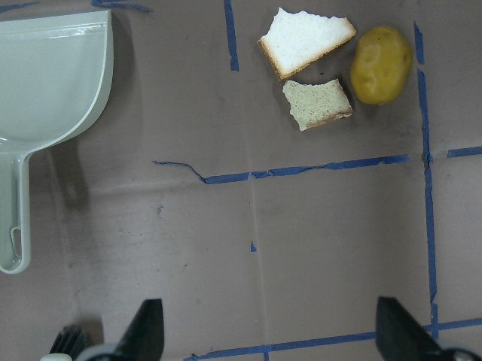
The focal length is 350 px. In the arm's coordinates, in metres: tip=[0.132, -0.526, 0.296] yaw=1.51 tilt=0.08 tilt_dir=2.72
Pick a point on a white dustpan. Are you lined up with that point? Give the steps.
White dustpan: pixel (56, 58)
Spot straight below the gripper: (246, 216)
Error right in the picture ≈ -0.232 m
Error up in the picture ≈ 0.207 m
Picture right, in the arm's axes = (cos(yaw), sin(yaw)) = (cos(1.51), sin(1.51)) = (0.061, 0.998)
Picture up, in the arm's axes = (-sin(yaw), cos(yaw)) = (-0.998, 0.061)
Move = error right · picture right + error up · picture up = -0.232 · (0.061, 0.998) + 0.207 · (-0.998, 0.061) = (-0.221, -0.219) m
Goal = tip + move = (0.132, -0.526) + (-0.221, -0.219) = (-0.089, -0.745) m
Length of the move = √((-0.221)² + (-0.219)²) = 0.311 m
Lined up (within 0.02 m)? 0.311 ≥ 0.02, so no
